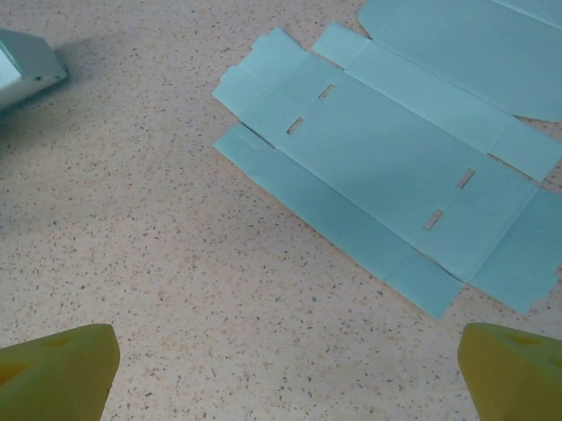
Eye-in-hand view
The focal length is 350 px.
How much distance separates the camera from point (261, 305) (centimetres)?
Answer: 27.2 centimeters.
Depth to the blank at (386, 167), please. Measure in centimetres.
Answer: 29.2 centimeters.
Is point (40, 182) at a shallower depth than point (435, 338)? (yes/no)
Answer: No.
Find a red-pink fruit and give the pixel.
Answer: Not visible.
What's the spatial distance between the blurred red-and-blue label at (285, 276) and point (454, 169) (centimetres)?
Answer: No blurred red-and-blue label visible.
